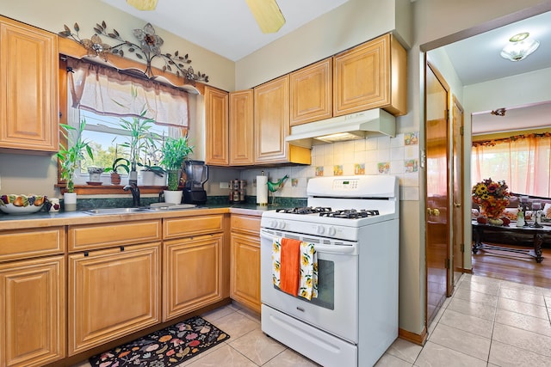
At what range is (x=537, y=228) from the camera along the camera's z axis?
4098 mm

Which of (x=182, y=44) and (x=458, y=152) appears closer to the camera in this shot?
(x=182, y=44)

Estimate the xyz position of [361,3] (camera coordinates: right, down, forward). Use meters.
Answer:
(0.64, -1.35, 1.95)

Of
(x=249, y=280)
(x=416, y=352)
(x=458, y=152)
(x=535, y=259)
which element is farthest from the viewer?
(x=535, y=259)

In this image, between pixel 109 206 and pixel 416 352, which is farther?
pixel 109 206

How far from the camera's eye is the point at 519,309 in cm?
239

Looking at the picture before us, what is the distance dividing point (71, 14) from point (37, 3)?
0.19m

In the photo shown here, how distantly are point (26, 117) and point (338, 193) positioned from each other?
2229 mm

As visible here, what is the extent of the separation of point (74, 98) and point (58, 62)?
0.34 metres

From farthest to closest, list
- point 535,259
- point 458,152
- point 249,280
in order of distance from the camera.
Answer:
point 535,259, point 458,152, point 249,280

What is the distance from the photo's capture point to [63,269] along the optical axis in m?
1.53

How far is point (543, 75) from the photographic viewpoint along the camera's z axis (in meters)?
2.99

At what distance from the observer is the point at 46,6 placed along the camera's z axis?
183 centimetres

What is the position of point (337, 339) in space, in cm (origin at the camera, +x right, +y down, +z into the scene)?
(37, 91, 153)

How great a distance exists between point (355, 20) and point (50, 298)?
272cm

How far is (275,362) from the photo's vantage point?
65.2 inches

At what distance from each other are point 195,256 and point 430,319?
201cm

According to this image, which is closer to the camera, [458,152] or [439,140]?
[439,140]

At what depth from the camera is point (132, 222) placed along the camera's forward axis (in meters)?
1.79

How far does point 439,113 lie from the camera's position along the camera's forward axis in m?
2.38

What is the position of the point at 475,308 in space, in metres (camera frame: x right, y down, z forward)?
(1.85, 1.16, 2.41)

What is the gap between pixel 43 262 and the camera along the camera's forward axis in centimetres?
146

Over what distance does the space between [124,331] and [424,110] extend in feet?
8.76
